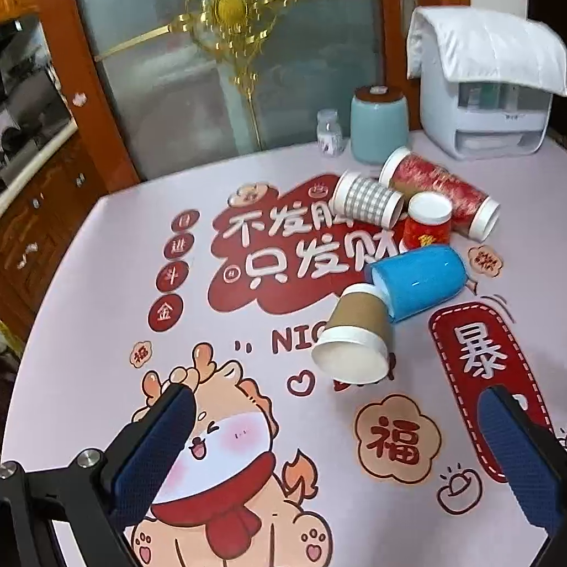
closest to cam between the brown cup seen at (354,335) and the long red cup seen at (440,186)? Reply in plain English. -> The brown cup is closer.
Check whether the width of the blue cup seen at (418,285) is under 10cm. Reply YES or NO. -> YES
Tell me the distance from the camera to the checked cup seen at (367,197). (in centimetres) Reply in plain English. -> The checked cup seen at (367,197) sits about 45.7cm away.
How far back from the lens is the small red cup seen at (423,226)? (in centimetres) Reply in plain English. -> 39.6cm from the camera.
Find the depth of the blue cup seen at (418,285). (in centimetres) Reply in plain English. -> Approximately 35.4cm.
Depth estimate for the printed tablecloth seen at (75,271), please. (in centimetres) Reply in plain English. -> Close to 51.1cm.
